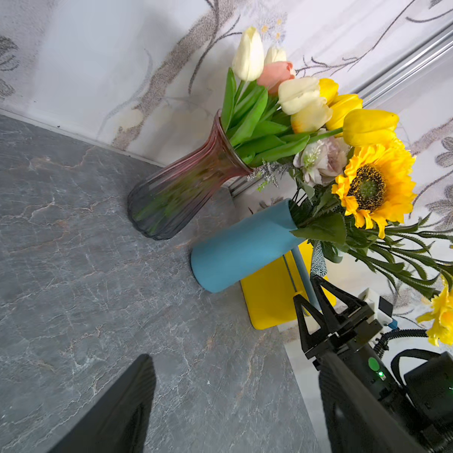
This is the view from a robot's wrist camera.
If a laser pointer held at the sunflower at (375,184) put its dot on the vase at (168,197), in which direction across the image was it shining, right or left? Left.
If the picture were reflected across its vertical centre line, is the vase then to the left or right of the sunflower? Right.
